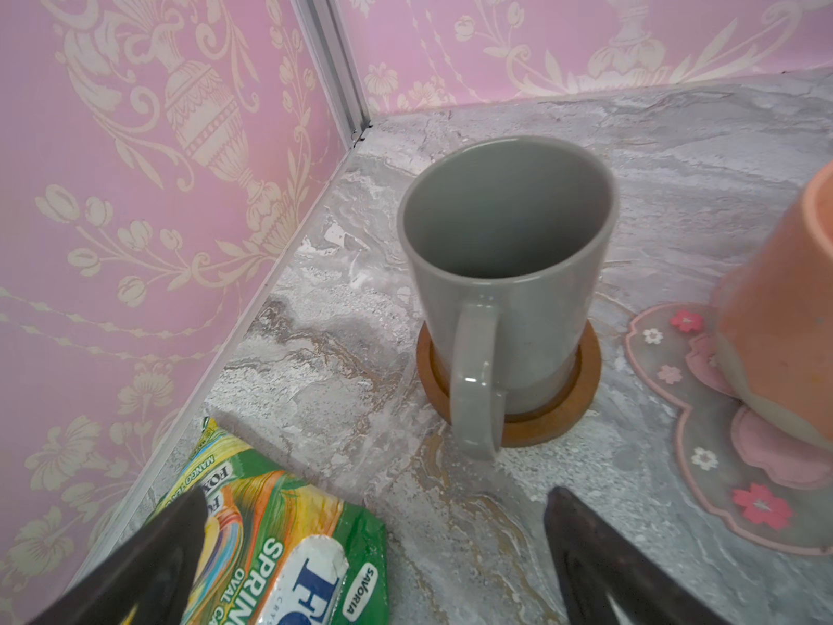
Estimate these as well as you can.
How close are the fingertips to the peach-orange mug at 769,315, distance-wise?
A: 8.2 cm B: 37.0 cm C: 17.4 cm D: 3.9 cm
C
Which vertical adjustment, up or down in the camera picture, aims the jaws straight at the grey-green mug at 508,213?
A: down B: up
B
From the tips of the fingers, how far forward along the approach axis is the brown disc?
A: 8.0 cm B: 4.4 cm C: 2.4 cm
A
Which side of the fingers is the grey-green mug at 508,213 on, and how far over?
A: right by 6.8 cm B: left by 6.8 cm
A
